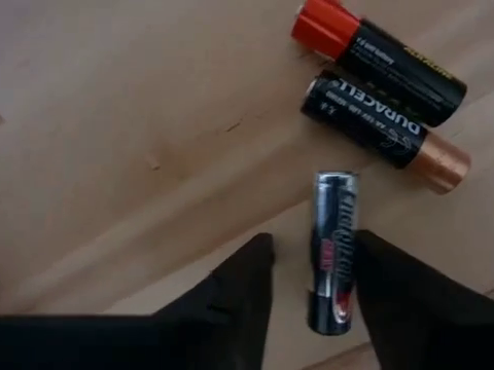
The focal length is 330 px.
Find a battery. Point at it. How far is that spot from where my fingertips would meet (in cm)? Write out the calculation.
Where the fingertips would meet: pixel (310, 246), depth ≈ 11.0 cm
Battery: pixel (422, 88), depth ≈ 8.5 cm
Forward = object depth - fingertip depth = 8.5 - 11.0 = -2.5 cm
Right of the fingertips ≈ 2.7 cm
Down from the fingertips ≈ -4.5 cm
Distance = √(forward² + right² + down²) = √((-2.5)² + 2.7² + (-4.5)²) = 5.8 cm
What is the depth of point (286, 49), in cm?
9.5
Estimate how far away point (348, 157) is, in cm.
9.9
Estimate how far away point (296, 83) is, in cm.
9.7
